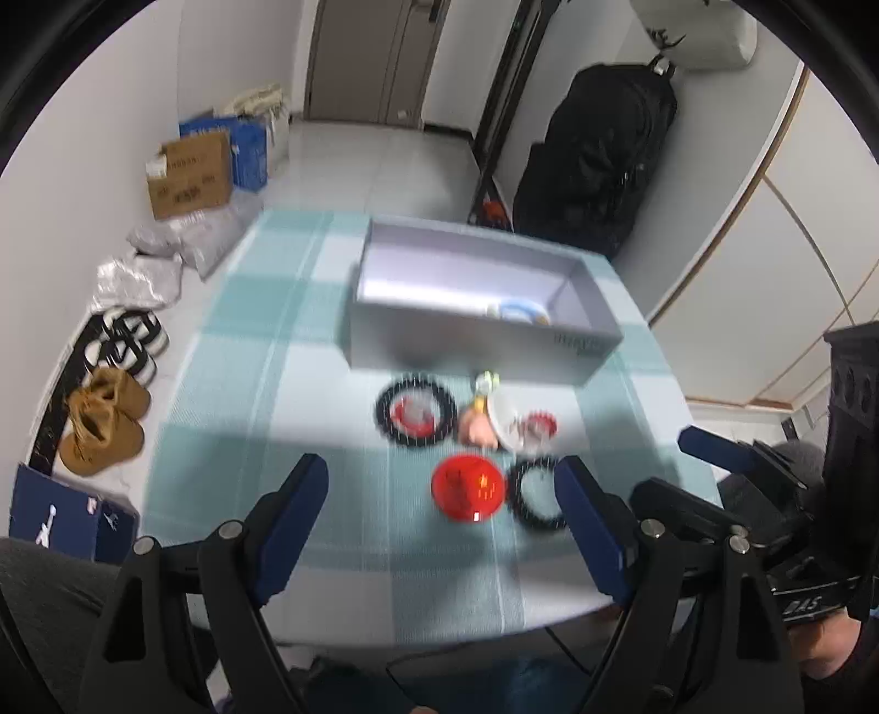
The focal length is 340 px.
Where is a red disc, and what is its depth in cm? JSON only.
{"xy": [467, 488], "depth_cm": 18.6}
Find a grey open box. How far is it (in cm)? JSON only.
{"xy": [477, 328], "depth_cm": 19.9}
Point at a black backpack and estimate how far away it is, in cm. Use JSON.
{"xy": [593, 155], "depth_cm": 41.5}
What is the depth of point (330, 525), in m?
0.162
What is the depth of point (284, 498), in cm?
8.0
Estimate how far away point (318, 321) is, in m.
0.244
